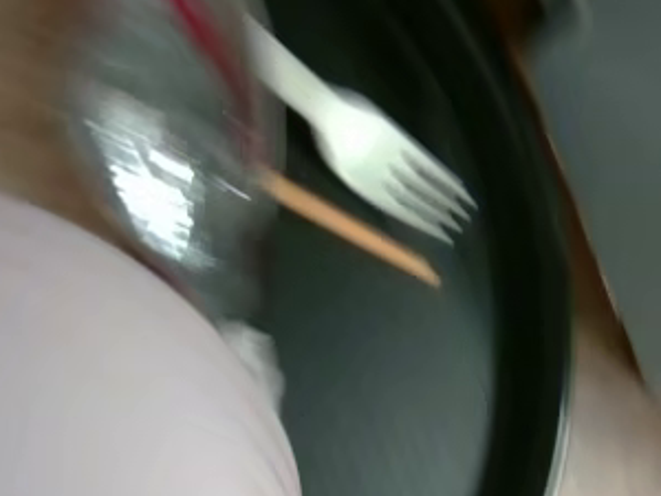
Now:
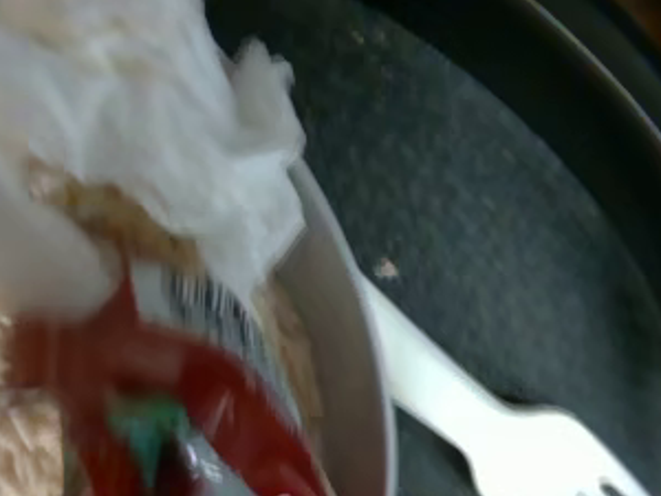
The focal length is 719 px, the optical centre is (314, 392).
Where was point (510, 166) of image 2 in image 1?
out of view
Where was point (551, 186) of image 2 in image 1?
out of view
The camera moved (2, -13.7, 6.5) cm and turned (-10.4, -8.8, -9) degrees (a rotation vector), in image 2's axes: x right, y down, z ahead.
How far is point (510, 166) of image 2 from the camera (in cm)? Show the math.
Same point in image 1: out of view, so can't triangulate
Depth ≈ 13.2 cm
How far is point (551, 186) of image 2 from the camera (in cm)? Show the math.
Same point in image 1: out of view, so can't triangulate
Depth ≈ 13.5 cm
